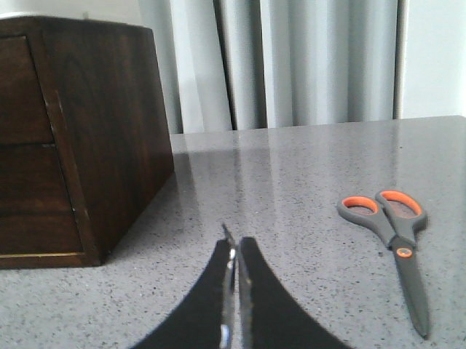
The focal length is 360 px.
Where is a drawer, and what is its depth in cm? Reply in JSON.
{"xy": [25, 123], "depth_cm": 27.8}
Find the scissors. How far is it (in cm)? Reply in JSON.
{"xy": [395, 229], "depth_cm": 31.5}
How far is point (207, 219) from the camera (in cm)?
38.7
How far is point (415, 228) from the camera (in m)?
0.317
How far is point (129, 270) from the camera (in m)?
0.307
